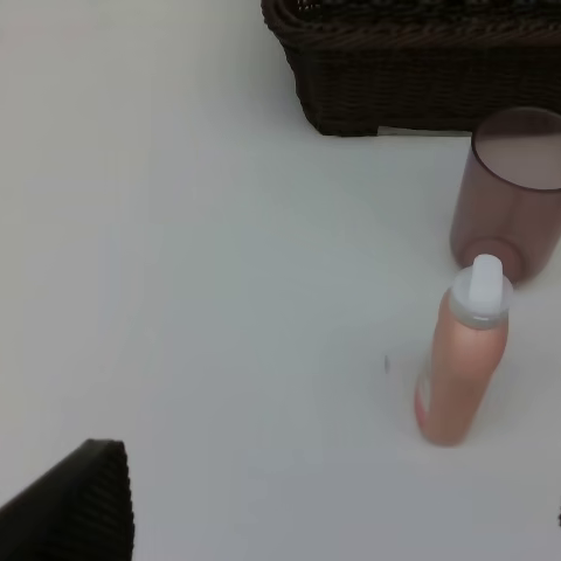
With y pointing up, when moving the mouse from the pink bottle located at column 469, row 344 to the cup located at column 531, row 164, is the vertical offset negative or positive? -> positive
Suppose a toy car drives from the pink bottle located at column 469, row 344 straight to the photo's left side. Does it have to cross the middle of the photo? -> yes
